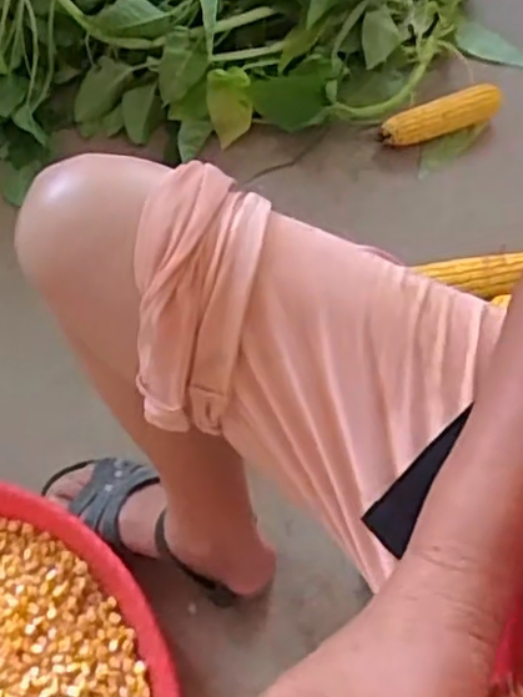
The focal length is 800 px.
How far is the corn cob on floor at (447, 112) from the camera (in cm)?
110.5
